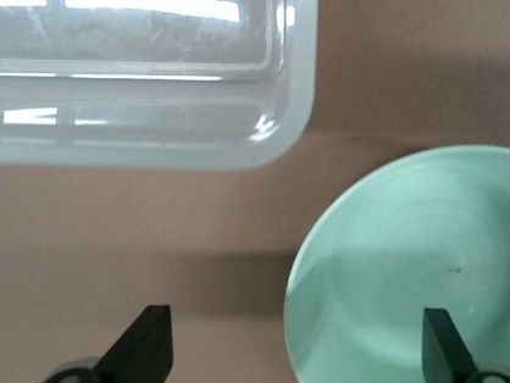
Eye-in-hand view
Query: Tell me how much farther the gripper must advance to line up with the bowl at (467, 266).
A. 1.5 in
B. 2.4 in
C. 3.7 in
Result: A
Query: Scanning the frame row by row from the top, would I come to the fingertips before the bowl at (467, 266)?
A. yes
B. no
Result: B
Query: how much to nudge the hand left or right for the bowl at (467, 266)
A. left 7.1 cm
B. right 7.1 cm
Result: B
